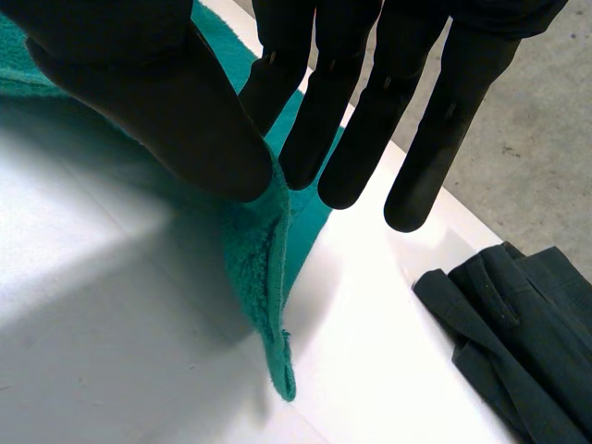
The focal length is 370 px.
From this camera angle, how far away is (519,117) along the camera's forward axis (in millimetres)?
490

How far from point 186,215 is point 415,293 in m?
0.171

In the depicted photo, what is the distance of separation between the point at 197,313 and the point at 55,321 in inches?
2.04

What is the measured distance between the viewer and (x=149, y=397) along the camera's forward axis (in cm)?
12.8

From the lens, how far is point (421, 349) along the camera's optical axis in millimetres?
224

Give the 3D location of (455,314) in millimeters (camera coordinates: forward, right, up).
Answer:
(243, 109, -64)

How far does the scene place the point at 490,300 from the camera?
23.7 centimetres

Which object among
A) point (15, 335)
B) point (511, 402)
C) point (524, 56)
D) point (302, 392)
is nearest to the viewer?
point (15, 335)

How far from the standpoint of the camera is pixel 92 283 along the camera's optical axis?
5.49 inches

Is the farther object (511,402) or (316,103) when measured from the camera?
(511,402)

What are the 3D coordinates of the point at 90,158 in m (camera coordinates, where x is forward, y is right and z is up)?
(0.171, -0.096, 0.029)

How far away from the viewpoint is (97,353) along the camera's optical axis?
12.7cm

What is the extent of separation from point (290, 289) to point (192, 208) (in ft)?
0.221

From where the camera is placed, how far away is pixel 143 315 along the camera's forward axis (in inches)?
5.64

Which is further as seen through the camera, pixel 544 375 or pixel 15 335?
pixel 544 375

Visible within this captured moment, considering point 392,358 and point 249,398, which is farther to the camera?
point 392,358

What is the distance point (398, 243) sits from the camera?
0.303m

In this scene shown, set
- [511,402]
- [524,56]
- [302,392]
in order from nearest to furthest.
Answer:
[302,392] < [511,402] < [524,56]

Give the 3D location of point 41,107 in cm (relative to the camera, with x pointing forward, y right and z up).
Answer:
(17.3, -12.1, 5.3)

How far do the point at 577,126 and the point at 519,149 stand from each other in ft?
0.223

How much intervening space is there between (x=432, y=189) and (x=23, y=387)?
0.467 feet

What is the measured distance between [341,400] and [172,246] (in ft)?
0.352

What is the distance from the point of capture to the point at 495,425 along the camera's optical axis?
8.52 inches
